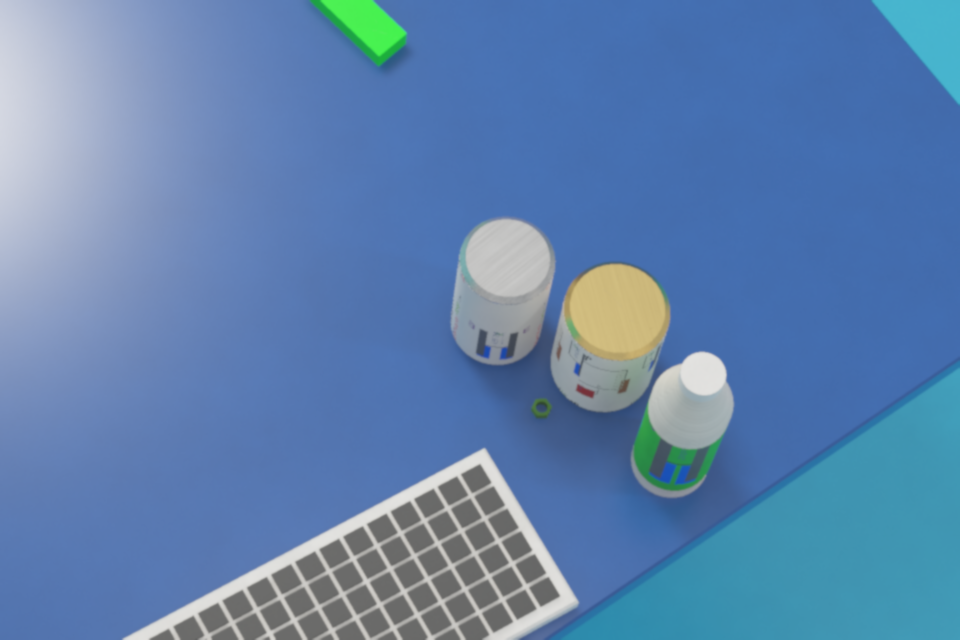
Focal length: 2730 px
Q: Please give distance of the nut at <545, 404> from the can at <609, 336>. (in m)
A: 0.1 m.
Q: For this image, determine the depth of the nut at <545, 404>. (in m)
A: 2.0 m.
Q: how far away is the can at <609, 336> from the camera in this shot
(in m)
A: 1.9 m.
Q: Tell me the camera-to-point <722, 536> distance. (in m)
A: 2.7 m.
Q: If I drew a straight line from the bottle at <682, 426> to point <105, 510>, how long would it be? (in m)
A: 0.4 m.
